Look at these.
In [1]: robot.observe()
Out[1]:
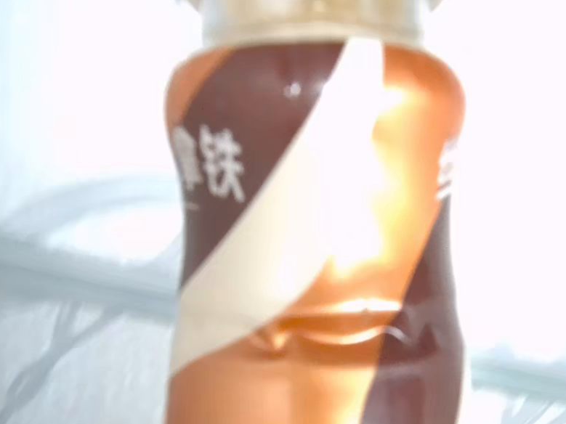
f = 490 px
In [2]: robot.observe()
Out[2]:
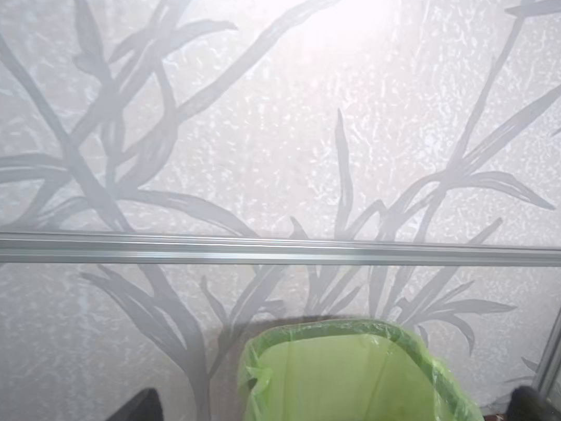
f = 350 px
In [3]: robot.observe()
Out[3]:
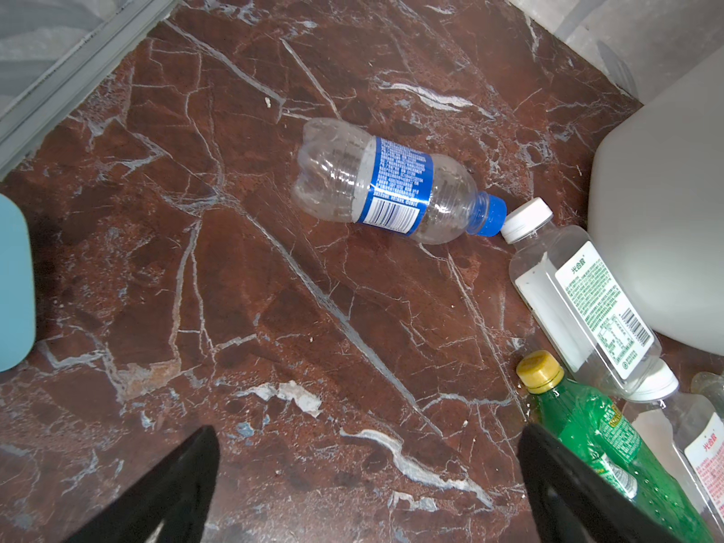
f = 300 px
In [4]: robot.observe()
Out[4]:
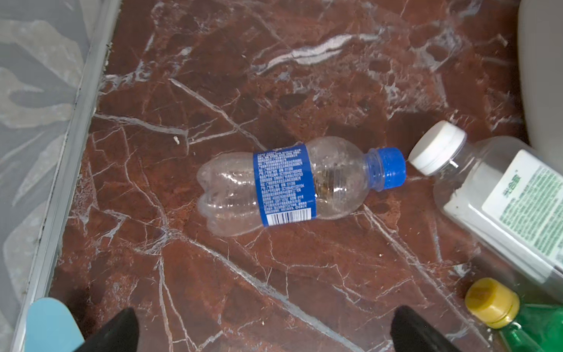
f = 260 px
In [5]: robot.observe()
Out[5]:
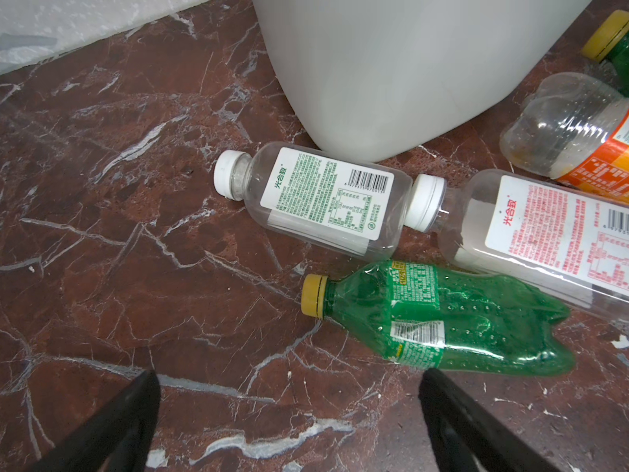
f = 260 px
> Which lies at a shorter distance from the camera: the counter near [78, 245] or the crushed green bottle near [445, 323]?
The nearer to the camera, of the counter near [78, 245] and the crushed green bottle near [445, 323], is the crushed green bottle.
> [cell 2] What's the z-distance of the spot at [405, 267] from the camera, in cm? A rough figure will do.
The photo places the spot at [405, 267] at a depth of 63 cm.
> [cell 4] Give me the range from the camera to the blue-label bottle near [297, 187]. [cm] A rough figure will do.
The distance from the camera to the blue-label bottle near [297, 187] is 18 cm.
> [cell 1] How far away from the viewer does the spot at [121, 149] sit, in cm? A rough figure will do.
The depth of the spot at [121, 149] is 43 cm.
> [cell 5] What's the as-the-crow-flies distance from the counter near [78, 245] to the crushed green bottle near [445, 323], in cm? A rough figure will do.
The distance separating the counter near [78, 245] and the crushed green bottle near [445, 323] is roughly 34 cm.
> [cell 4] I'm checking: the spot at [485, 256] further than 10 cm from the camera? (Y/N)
Y
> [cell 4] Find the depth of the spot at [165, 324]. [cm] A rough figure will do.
Looking through the camera, the spot at [165, 324] is about 23 cm away.
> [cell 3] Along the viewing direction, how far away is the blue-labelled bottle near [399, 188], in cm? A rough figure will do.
The blue-labelled bottle near [399, 188] lies at roughly 20 cm from the camera.
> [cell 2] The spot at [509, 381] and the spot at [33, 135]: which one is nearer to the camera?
Of the spot at [509, 381] and the spot at [33, 135], the lower depth value goes to the spot at [33, 135].
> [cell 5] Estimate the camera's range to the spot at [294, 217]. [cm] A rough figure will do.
The depth of the spot at [294, 217] is 20 cm.
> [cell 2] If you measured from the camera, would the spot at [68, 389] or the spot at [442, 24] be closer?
Of the spot at [442, 24] and the spot at [68, 389], the one nearer the lens is the spot at [442, 24].
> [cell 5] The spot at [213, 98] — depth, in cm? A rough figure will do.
The camera depth at the spot at [213, 98] is 29 cm.
